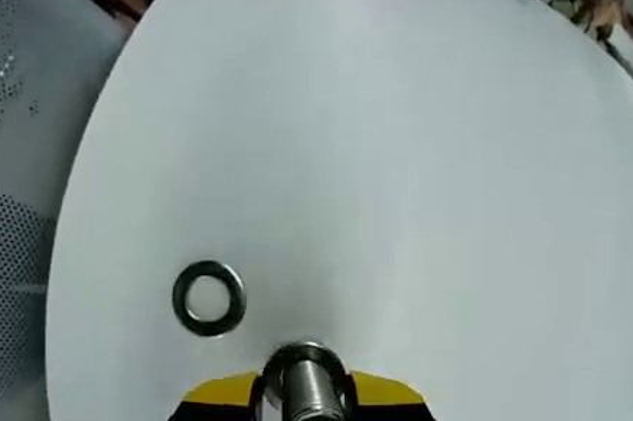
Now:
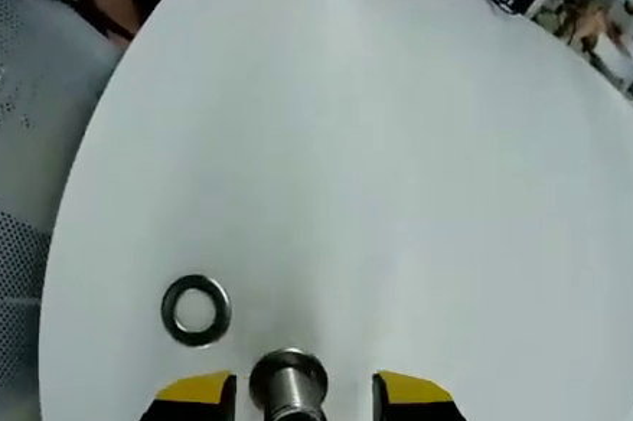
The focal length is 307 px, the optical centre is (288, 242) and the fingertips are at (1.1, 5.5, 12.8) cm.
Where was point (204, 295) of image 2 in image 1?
[218, 282]
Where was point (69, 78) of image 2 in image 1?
[76, 60]
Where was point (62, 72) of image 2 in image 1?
[68, 54]
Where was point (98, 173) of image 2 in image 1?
[105, 156]
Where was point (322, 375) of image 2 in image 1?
[338, 368]
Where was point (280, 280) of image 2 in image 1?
[292, 267]
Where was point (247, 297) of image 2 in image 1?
[259, 284]
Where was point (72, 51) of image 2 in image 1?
[79, 32]
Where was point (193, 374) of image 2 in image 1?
[223, 374]
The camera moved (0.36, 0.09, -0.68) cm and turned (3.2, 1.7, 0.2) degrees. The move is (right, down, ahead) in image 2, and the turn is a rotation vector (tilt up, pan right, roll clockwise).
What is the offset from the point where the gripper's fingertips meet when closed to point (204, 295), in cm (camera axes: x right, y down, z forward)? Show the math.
In image 1: (218, 282)
Lens distortion: small
Without the rotation = (218, 282) rotated by (-3.2, -1.7, -0.2) degrees = (208, 300)
Parallax in y = 300 − 295 = 5 px, too small to triangulate
Depth by eye ≈ 14.9 cm
Right of the camera ≈ -4.2 cm
Down from the camera ≈ 2.7 cm
Offset = (right, down, depth) − fingertips = (-4.2, 2.7, 14.9) − (1.1, 5.5, 12.8) = (-5.3, -2.8, 2.1) cm
Would closing now pinch that exact spot? no
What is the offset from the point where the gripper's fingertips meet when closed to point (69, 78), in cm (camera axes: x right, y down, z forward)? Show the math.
In image 1: (76, 60)
Lens distortion: too large to triangulate
Depth by eye ≈ 15.7 cm
Right of the camera ≈ -16.0 cm
Down from the camera ≈ -12.0 cm
Offset = (right, down, depth) − fingertips = (-16.0, -12.0, 15.7) − (1.1, 5.5, 12.8) = (-17.1, -17.5, 2.9) cm
Would closing now pinch that exact spot? no
